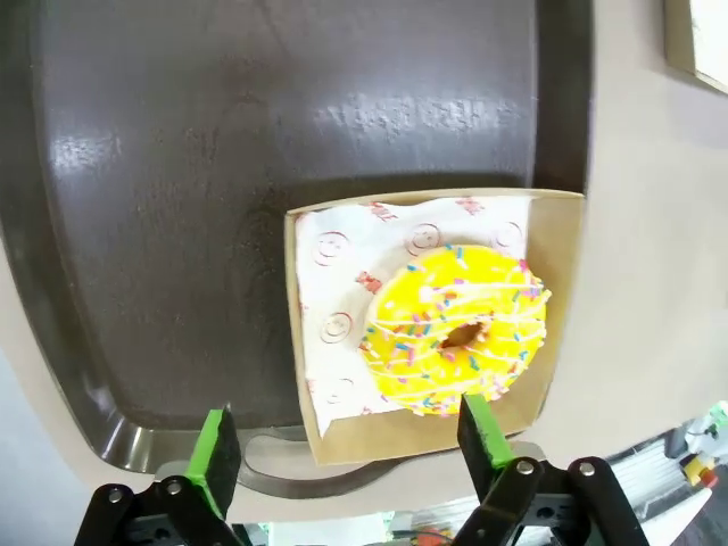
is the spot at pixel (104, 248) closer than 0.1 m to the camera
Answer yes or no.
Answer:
No
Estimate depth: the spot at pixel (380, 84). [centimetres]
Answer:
Around 17.0 cm
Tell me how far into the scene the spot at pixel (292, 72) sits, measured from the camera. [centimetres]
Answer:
Around 16.4 cm
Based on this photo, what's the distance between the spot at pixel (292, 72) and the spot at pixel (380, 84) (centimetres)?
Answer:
Around 3.9 cm
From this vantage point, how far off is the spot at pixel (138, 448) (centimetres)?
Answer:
Around 22.8 cm
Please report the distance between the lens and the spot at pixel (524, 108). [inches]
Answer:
Around 7.1 in
